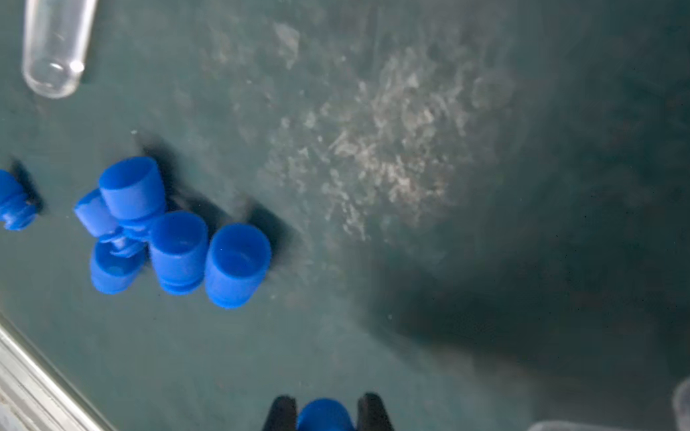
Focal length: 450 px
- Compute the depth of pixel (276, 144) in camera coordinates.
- about 10.6 centimetres
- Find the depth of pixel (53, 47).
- about 12.0 centimetres
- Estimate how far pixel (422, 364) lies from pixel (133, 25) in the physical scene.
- about 10.9 centimetres
